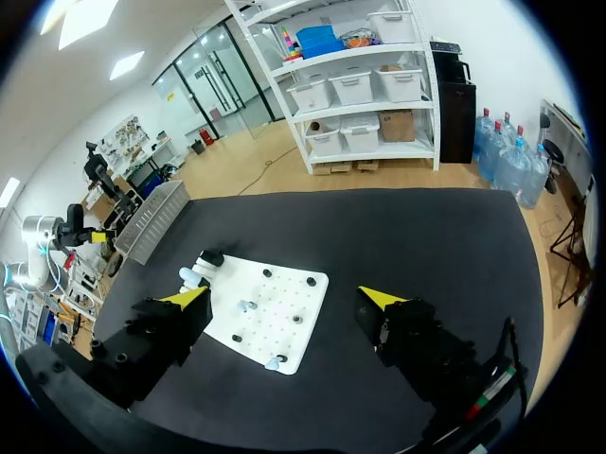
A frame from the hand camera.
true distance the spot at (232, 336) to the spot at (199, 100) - 4.54 meters
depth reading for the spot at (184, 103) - 3.45 meters
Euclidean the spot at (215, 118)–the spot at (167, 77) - 1.67 meters
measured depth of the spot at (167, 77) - 2.91 meters
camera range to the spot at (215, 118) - 3.70 meters
